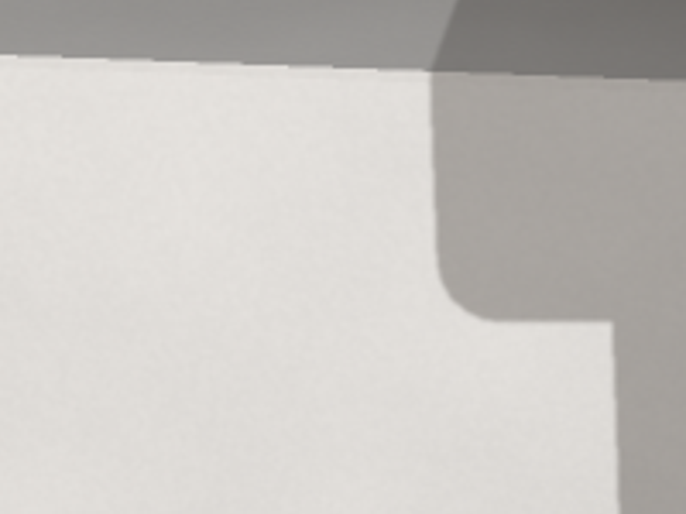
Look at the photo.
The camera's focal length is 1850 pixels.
Operator: The surface at (588, 145) from the box @ (49, 382), distance? No need to be exact.
Robot: Close to 5 centimetres.
Operator: From this vantage point, how far off is the box @ (49, 382)? No need to be exact.
Robot: Estimated at 17 centimetres.
Operator: The surface at (125, 392) is how far from the camera? No need to be exact.
Robot: Roughly 17 centimetres from the viewpoint.
Operator: what's the real distance the surface at (234, 15) to the surface at (543, 32)
No need to be exact.
Robot: About 3 centimetres apart.
Operator: What distance is the surface at (543, 32) from the camera at? No need to be exact.
Robot: Roughly 17 centimetres from the viewpoint.
